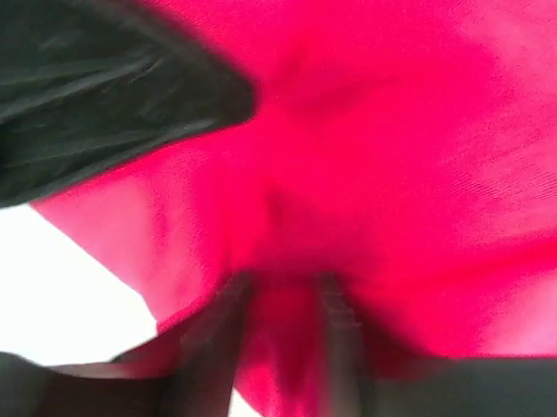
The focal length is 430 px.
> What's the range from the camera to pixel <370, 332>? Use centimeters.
8.8 cm.
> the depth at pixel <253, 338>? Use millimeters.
138 mm.
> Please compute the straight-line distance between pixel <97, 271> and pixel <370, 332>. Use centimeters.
13.5 cm.
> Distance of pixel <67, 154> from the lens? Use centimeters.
10.6 cm.
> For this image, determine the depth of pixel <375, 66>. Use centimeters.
11.3 cm.
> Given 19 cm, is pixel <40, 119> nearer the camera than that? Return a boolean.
True
